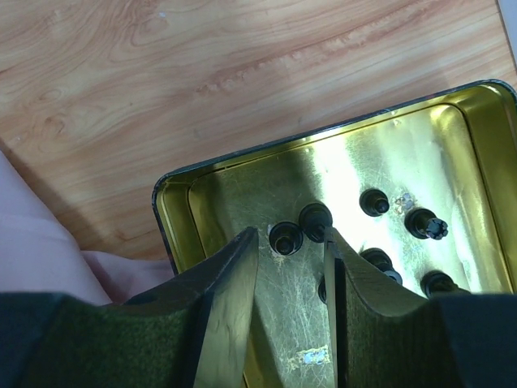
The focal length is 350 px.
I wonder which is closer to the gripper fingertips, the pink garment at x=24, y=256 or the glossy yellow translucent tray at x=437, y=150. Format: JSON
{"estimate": "glossy yellow translucent tray"}
